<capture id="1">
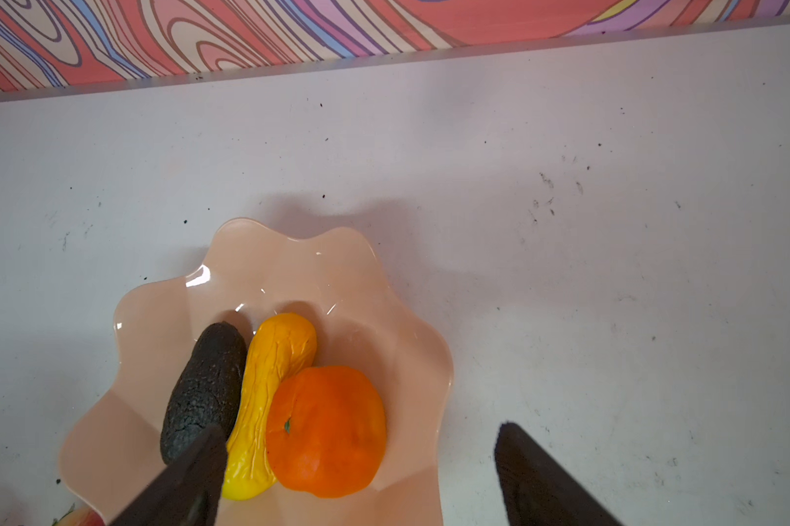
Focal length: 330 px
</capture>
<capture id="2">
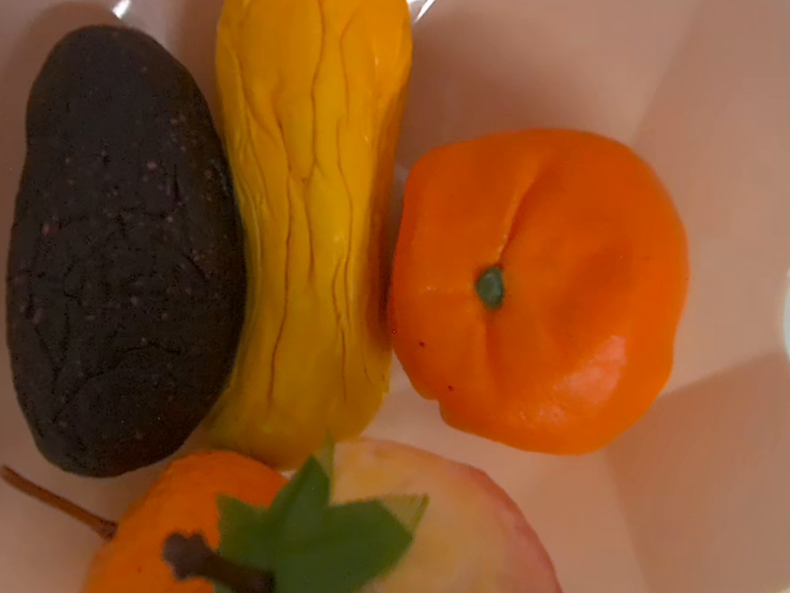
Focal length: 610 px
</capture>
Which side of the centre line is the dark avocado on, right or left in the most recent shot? left
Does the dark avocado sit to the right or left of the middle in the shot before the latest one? left
